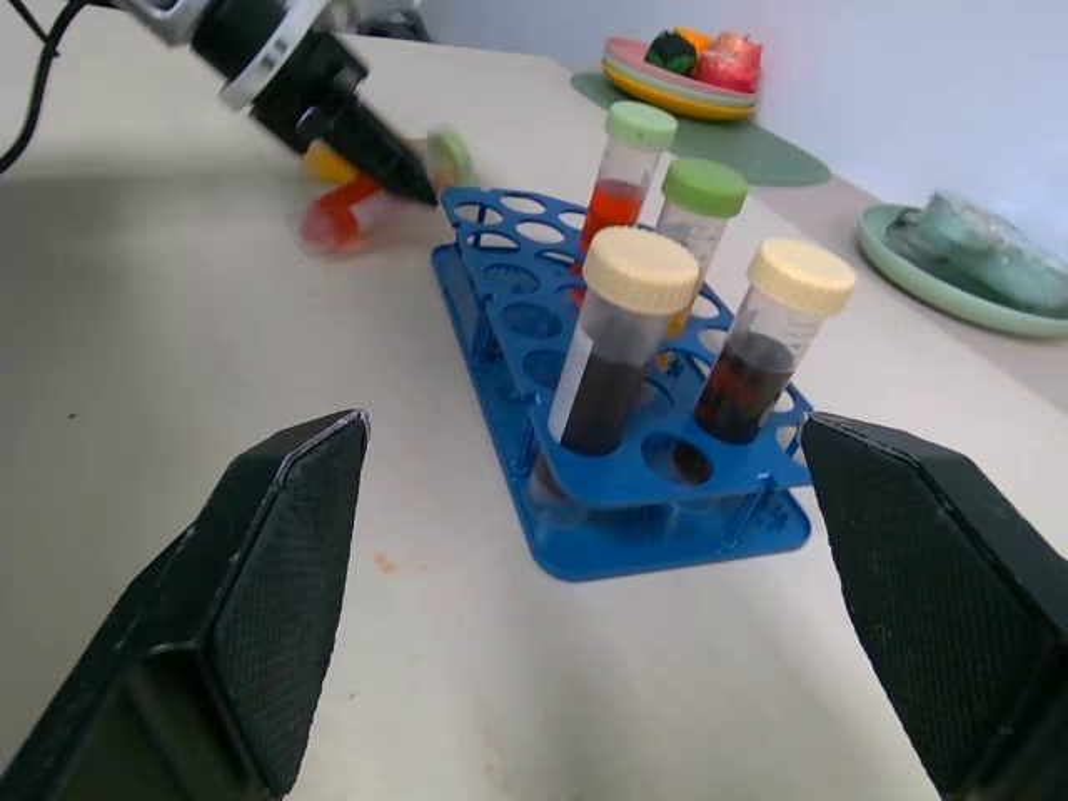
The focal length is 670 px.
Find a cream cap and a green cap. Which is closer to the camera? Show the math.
Cream cap: at (636, 267), depth ≈ 19.1 cm
Green cap: at (706, 187), depth ≈ 26.2 cm
Depths: 19.1 < 26.2
Closer: cream cap
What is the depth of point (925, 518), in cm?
7.2
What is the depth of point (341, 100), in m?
0.335
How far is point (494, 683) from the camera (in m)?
0.205
